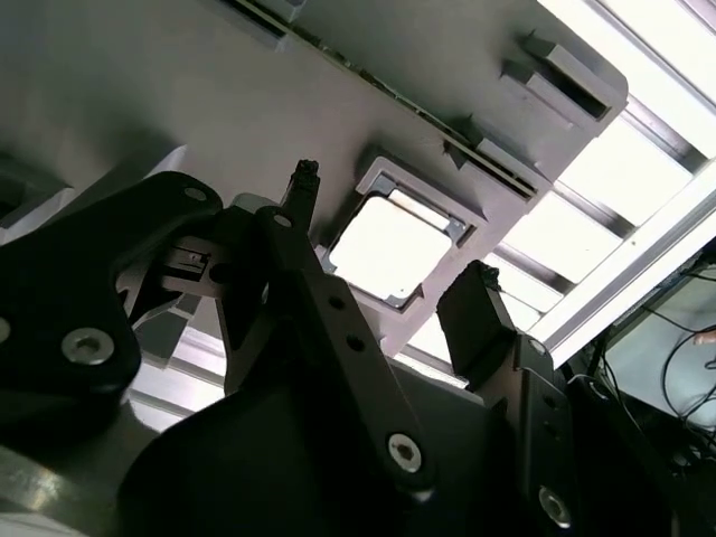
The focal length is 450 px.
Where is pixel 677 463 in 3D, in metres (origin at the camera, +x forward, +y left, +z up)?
(1.629, -1.193, -0.733)

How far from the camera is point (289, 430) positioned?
0.067 m

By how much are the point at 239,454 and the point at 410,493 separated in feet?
0.077

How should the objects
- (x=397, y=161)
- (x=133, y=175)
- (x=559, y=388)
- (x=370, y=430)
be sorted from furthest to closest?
1. (x=397, y=161)
2. (x=133, y=175)
3. (x=559, y=388)
4. (x=370, y=430)

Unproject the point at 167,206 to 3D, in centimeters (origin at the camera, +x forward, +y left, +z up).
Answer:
(9.5, 4.0, 1.3)

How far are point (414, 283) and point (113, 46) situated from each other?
0.152 metres

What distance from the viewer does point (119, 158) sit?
0.609ft

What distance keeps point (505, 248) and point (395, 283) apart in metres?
0.060

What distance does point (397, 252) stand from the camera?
0.637 feet

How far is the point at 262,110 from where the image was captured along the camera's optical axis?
0.175m

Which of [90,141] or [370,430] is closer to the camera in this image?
[370,430]

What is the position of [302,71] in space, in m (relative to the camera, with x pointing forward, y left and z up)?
(0.167, 0.020, 0.074)

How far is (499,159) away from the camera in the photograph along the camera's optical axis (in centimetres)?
16.2

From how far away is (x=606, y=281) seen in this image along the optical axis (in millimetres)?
231

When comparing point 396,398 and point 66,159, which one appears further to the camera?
point 66,159

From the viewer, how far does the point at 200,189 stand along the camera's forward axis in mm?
106

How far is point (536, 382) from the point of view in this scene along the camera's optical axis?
3.86 inches

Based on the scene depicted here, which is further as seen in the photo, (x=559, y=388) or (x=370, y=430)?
(x=559, y=388)

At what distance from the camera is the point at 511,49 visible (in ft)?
0.535

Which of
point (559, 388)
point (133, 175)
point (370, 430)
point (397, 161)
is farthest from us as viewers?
point (397, 161)

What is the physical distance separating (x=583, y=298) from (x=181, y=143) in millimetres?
212

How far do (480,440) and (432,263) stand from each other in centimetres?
12.2
